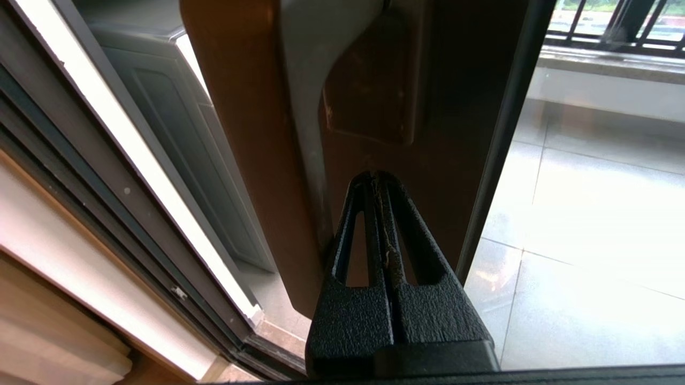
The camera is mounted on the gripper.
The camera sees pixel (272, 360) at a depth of 1.022 m.
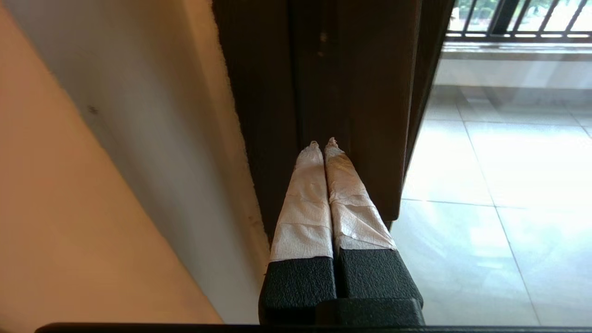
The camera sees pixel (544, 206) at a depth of 1.192 m.
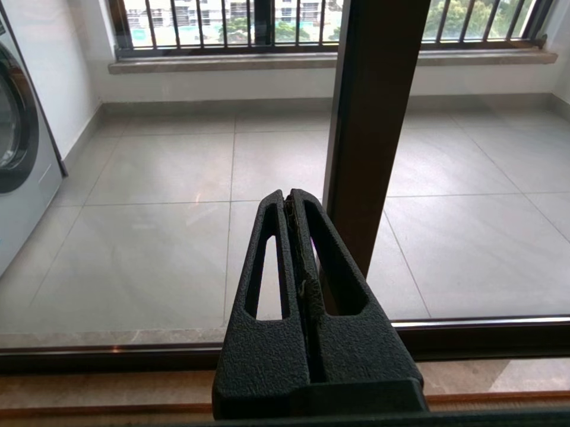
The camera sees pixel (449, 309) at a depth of 1.179 m.
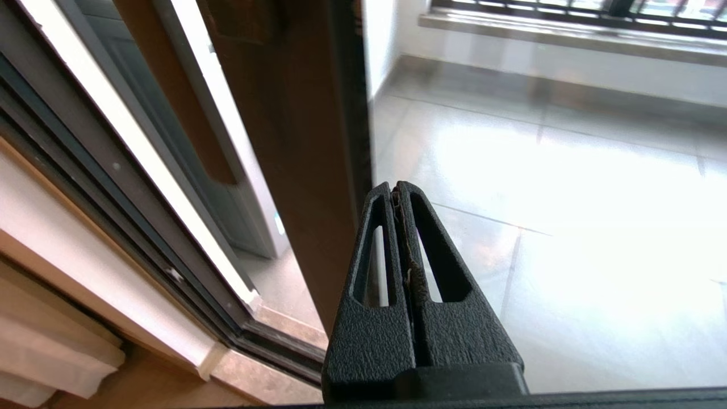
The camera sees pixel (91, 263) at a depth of 0.626 m.
